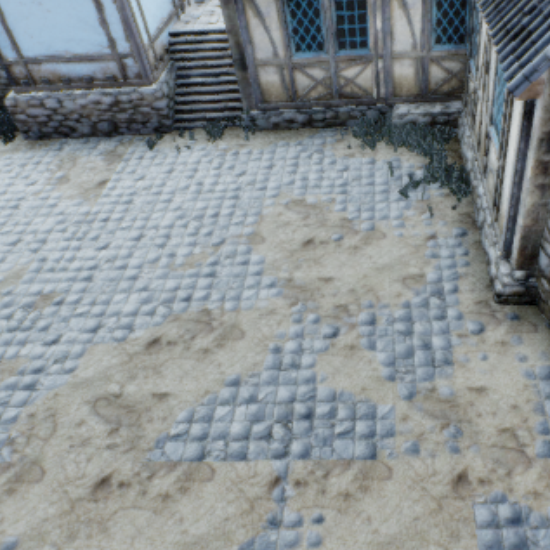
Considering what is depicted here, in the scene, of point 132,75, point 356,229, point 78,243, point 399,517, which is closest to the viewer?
point 399,517

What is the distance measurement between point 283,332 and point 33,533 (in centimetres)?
358

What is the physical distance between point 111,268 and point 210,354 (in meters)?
2.70

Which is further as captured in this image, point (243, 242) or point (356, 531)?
point (243, 242)

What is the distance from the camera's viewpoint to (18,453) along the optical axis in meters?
7.25

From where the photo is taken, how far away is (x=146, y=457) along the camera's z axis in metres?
6.86

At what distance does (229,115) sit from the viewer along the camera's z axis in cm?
1223

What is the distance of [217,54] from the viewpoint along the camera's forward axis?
41.0 feet

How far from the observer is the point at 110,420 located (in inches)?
289

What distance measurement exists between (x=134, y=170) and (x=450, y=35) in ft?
22.0

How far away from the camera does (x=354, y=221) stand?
30.5 feet

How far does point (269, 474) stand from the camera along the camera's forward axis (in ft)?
21.0

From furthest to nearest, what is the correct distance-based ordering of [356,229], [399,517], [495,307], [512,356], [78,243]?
1. [78,243]
2. [356,229]
3. [495,307]
4. [512,356]
5. [399,517]

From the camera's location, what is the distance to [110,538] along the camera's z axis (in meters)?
6.26

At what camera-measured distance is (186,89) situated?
12590mm

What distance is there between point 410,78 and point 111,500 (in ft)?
29.1

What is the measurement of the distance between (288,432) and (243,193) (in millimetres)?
5048

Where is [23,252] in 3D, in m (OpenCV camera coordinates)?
(-4.17, -0.41, 10.15)

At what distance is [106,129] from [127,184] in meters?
2.15

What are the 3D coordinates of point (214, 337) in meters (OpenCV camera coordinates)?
(-0.79, 0.85, 8.00)

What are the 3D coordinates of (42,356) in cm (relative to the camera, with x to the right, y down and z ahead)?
(-315, 111, 832)

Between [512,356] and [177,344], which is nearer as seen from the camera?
[512,356]

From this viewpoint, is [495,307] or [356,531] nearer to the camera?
[356,531]
